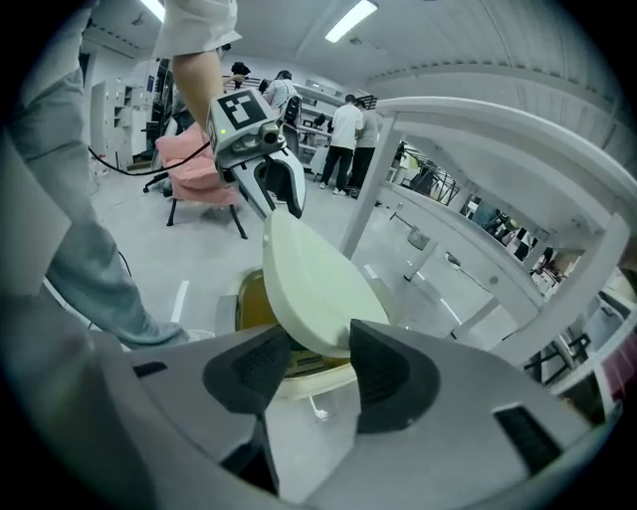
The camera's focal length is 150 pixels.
**Is the spot at (379, 291) or the spot at (299, 200) the nearer one? Reply in plain English.**
The spot at (299, 200), it seems.

**Where along the depth axis is the spot at (407, 138), counting from the camera in inches? Reply in plain English.**
Its depth is about 13.1 inches.

**The spot at (371, 275): less than 90 inches from camera? Write 1 for yes and 0 for no.**
1

**Give me the depth of the spot at (246, 207). (in inches) Reply in plain English.**
Maybe 51.5 inches.

**Which sits further from the lens, the spot at (417, 216) or the spot at (212, 235)? Reply in plain English.**
the spot at (212, 235)

